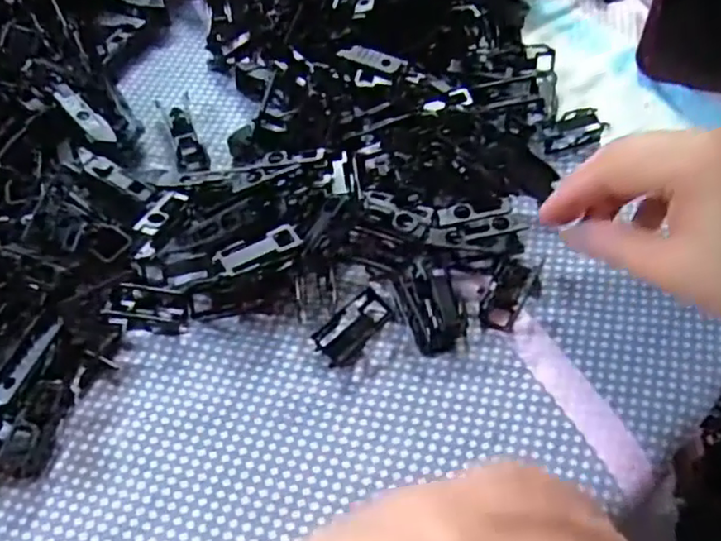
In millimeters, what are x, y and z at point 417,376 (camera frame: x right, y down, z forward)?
(26, 48, 287)

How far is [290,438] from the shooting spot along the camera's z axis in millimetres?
272

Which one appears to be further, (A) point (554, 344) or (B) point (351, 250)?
(B) point (351, 250)

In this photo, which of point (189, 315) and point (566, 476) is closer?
point (566, 476)

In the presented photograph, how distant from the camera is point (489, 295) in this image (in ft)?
0.999

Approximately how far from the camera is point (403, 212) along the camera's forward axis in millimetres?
316

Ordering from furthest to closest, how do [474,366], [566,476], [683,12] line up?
[683,12] → [474,366] → [566,476]

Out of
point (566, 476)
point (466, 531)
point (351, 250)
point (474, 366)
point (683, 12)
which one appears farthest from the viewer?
point (683, 12)

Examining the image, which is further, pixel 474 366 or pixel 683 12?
pixel 683 12

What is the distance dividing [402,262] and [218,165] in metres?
0.125

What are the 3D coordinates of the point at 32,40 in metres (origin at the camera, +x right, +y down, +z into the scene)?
(-0.194, -0.136, 0.373)

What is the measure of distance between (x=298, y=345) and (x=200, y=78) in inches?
8.16

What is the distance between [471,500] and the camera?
0.198 meters

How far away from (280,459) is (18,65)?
280 mm

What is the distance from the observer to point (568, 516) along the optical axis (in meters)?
0.206

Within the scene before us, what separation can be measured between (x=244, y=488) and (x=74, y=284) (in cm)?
12.9

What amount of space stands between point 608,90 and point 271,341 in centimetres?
25.9

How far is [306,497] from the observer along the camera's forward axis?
25.7 centimetres

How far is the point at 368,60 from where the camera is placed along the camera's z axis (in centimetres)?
37.5

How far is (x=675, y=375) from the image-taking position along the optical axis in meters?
0.282

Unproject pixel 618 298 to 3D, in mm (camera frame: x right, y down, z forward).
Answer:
(124, 13, 304)

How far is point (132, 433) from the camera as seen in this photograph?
27.5cm

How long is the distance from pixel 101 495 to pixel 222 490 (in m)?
0.051
